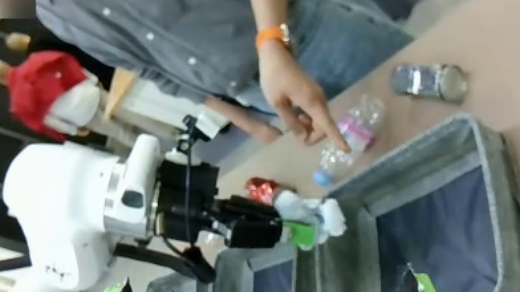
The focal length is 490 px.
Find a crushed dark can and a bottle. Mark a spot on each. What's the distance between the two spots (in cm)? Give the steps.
Crushed dark can: pixel (443, 81), depth ≈ 59.9 cm
Bottle: pixel (360, 124), depth ≈ 74.7 cm
Difference in the image plane ≈ 9.2 cm
Depth difference = 74.7 − 59.9 = 14.8 cm
Distance = √(difference in the image plane² + depth difference²) = √(9.2² + 14.8²) = 17.4 cm
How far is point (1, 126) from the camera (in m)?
6.22
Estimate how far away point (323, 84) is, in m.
1.02
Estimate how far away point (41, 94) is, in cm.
346.1
